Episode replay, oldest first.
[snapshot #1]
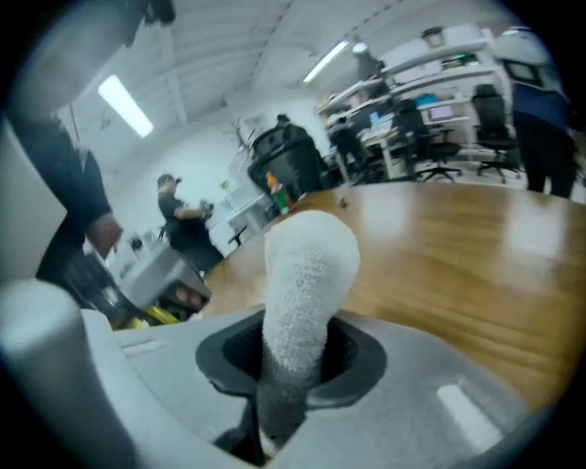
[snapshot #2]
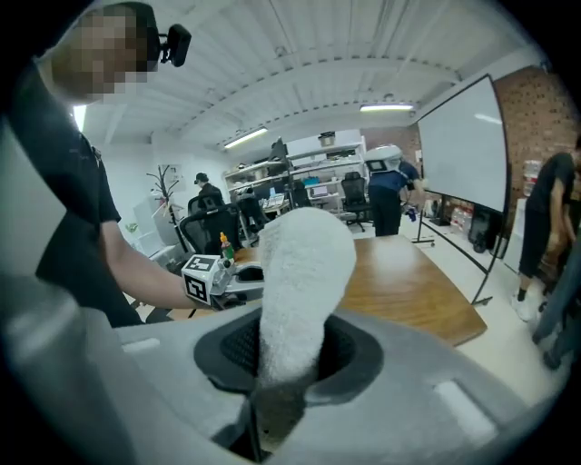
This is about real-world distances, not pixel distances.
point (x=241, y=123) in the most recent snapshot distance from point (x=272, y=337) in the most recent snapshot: 12.9 feet
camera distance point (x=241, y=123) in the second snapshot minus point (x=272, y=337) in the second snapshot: 8.5 feet
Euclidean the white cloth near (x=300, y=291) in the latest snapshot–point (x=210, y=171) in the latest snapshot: 13.5 feet
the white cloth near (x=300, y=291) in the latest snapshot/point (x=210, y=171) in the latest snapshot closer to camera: The white cloth near (x=300, y=291) in the latest snapshot
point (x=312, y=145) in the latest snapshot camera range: 13.0 feet
